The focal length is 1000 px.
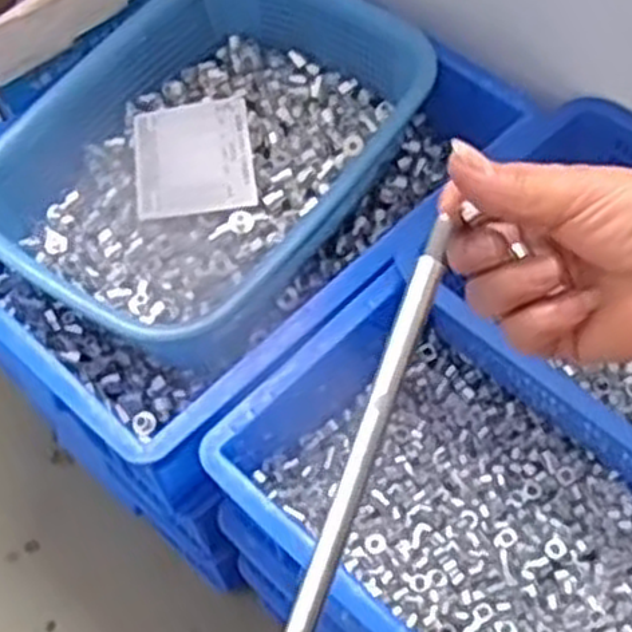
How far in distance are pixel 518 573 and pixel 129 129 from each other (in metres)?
0.460

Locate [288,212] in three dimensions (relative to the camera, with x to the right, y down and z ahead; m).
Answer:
(-0.021, -0.079, 0.761)

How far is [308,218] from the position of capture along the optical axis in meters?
0.739

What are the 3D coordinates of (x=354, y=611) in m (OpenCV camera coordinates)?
(0.022, 0.171, 0.578)

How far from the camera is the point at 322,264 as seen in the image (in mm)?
780

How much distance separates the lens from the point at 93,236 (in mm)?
769

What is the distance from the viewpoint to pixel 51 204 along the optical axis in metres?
0.798

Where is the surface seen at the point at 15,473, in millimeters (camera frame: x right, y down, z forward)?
(-291, 153, 970)

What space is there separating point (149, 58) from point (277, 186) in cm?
17.8

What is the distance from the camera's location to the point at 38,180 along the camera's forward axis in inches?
31.26

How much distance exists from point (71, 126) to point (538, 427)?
17.15 inches

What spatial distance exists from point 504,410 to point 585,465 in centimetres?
6.9

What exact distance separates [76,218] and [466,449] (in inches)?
13.70

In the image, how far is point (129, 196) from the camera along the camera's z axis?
2.551 ft

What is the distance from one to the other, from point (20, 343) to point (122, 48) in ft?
0.933

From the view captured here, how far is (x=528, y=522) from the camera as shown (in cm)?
67.6

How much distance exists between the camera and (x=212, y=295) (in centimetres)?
72.5

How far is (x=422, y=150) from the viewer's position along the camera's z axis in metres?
0.831
